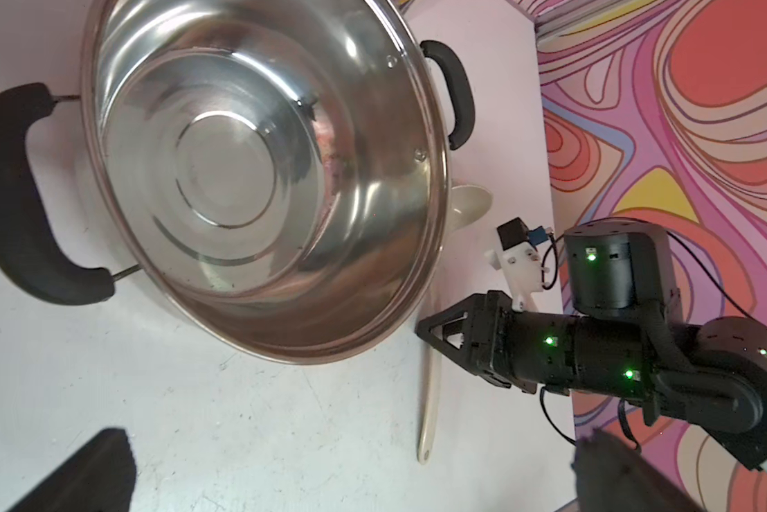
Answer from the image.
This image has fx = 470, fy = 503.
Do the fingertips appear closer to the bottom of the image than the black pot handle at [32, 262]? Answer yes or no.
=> yes
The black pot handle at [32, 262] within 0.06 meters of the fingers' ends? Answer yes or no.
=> no
